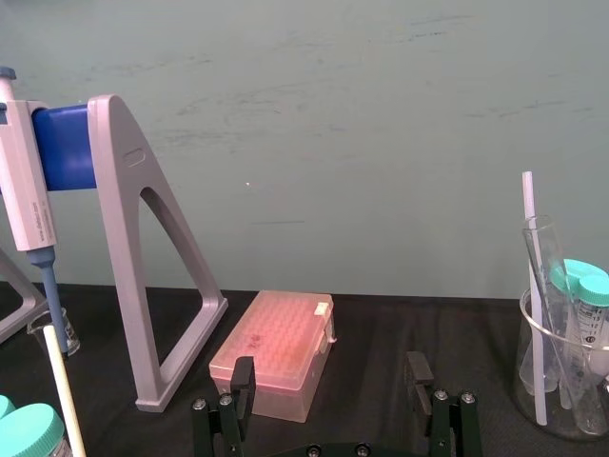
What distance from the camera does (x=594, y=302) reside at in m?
0.238

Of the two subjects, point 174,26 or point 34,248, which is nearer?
point 34,248

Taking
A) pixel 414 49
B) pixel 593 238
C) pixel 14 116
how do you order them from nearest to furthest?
pixel 14 116
pixel 414 49
pixel 593 238

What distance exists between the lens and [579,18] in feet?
1.671

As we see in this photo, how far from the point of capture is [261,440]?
309 millimetres

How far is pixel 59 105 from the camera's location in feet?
2.515

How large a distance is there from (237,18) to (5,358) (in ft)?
1.919

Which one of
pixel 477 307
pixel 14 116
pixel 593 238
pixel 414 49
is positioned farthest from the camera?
pixel 593 238

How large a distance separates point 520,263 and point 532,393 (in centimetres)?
45.4

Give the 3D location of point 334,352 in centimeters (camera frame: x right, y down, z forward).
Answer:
(2.7, 12.2, 38.6)

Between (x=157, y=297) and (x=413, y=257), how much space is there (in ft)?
1.531

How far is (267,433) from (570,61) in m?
0.624

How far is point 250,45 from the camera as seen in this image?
2.046 feet

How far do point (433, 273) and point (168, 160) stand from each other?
57.9 cm

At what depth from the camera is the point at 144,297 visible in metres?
0.328

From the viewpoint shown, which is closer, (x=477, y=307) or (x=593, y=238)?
(x=477, y=307)

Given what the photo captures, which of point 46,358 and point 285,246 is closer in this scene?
point 46,358

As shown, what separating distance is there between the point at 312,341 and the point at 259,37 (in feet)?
1.689

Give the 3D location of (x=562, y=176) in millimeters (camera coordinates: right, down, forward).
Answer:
(413, -94, 602)

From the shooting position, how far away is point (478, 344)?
0.370 metres

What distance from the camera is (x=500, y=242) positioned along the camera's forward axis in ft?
2.213

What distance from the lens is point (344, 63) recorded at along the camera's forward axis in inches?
23.69

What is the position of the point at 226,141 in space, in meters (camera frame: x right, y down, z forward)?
(-0.155, -0.178, 0.713)
